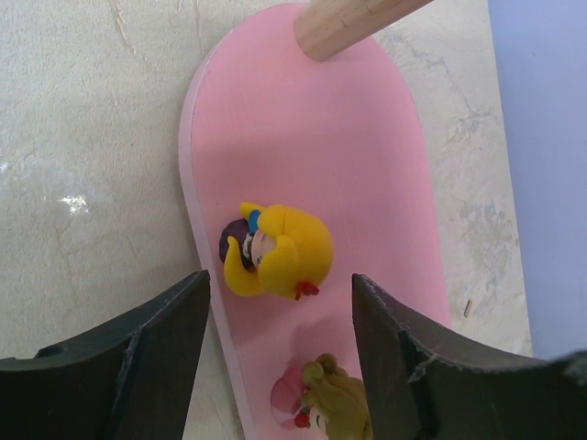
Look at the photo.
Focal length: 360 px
Operator: Planning a pinch grasp on the yellow-haired figurine near <278, 249>: how wide is it? (Unit: centimetres)
Robot: 3.4 cm
